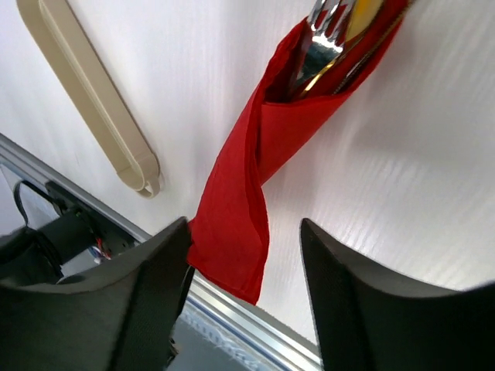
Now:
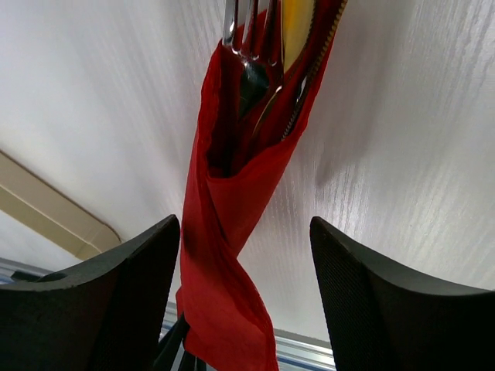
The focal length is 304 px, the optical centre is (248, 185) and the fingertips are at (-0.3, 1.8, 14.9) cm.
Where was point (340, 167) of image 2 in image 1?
[373, 154]
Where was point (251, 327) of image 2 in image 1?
[253, 237]
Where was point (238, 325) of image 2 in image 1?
[241, 236]
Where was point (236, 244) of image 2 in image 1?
[264, 171]
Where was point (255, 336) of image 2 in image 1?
[253, 247]
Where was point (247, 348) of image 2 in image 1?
[242, 256]
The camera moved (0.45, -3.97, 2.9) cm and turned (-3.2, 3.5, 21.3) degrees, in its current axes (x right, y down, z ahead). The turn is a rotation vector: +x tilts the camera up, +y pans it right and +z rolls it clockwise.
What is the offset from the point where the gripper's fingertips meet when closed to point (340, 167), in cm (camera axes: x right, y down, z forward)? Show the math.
In image 1: (373, 154)
Lens distortion: small
Corrected for the turn = (373, 154) rotated by (3.2, -3.5, -21.3) degrees = (331, 98)
Parallax in y = 98 − 167 = -69 px
Pixels from centre = 98 − 185 = -87 px
Depth = (focal length × move down − pixels from centre × move ahead) / parallax = (304 × (-3.97) − (-87) × 2.9) / (-69) = (-1206.88 − (-252.3)) / (-69) = -954.58 / (-69) = 13.8 cm
Right of the camera = (x − centre x) × depth / focal length = (340 − 248) × 13.8 / 304 = 4.2 cm
Down from the camera = (y − centre y) × depth / focal length = (167 − 185) × 13.8 / 304 = -0.8 cm
Offset = (right, down, depth) − fingertips = (4.2, -0.8, 13.8) − (-0.3, 1.8, 14.9) = (4.5, -2.6, -1.1) cm
Between the fingers? no
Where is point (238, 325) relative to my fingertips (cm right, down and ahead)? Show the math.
In image 1: (241, 236)
Lens distortion: small
Corrected for the turn = (241, 236) rotated by (3.2, -3.5, -21.3) degrees = (239, 222)
Parallax in y = 222 − 325 = -103 px
Pixels from centre = 222 − 185 = 37 px
Depth = (focal length × move down − pixels from centre × move ahead) / parallax = (304 × (-3.97) − 37 × 2.9) / (-103) = (-1206.88 − 107.3) / (-103) = -1314.18 / (-103) = 12.8 cm
Right of the camera = (x − centre x) × depth / focal length = (238 − 248) × 12.8 / 304 = -0.4 cm
Down from the camera = (y − centre y) × depth / focal length = (325 − 185) × 12.8 / 304 = 5.9 cm
Offset = (right, down, depth) − fingertips = (-0.4, 5.9, 12.8) − (-0.3, 1.8, 14.9) = (-0.1, 4.1, -2.1) cm
Between the fingers? maybe
